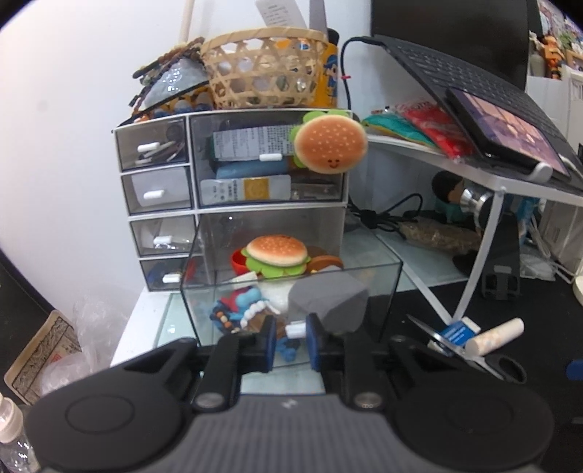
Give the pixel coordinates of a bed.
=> not in view
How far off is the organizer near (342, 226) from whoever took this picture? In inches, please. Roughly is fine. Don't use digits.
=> eleven inches
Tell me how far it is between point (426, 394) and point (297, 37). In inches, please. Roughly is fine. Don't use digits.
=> nine inches
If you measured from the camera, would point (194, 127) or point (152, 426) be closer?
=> point (152, 426)
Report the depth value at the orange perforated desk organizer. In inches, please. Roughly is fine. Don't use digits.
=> not in view
